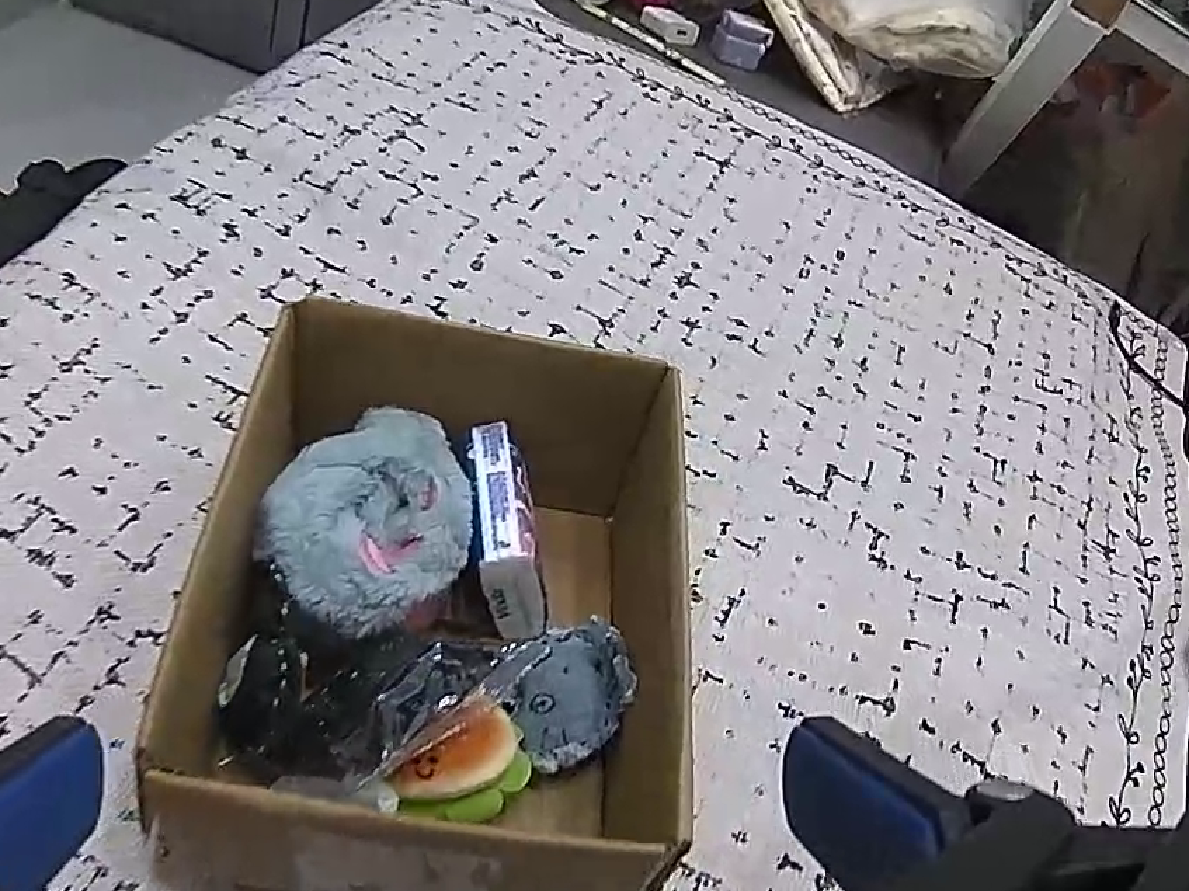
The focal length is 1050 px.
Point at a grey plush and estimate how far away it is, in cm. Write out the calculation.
Pixel: (368, 525)
Edges: (312, 445), (432, 596)
Span in pixels = √((432 − 312)² + (596 − 445)²) = 193 px
Physical span ≈ 6.9 cm
Depth = focal length × physical span / span in pixels = 1050 × 6.9 / 193 = 37.5 cm
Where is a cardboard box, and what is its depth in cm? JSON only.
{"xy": [344, 361], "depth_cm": 40.2}
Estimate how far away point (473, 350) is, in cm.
39.0
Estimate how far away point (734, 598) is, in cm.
44.0
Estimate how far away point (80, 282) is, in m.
0.483
